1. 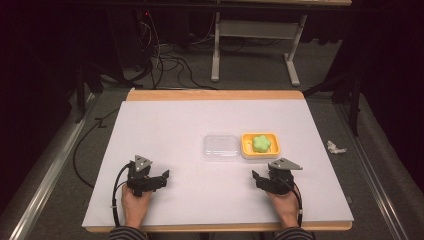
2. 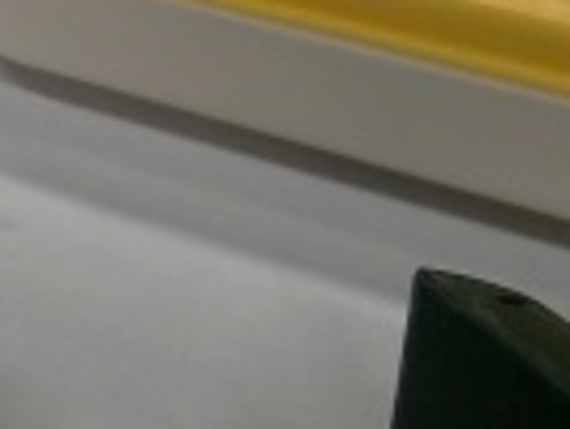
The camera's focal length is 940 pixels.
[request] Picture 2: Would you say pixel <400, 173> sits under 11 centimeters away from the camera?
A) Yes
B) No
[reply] B) No
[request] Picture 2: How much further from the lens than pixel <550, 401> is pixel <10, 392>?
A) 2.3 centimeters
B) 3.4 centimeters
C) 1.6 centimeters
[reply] B) 3.4 centimeters
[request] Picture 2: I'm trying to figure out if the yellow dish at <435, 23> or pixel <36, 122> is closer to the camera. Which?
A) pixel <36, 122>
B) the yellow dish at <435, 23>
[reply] B) the yellow dish at <435, 23>
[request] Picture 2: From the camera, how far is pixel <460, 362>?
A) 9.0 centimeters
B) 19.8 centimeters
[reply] A) 9.0 centimeters
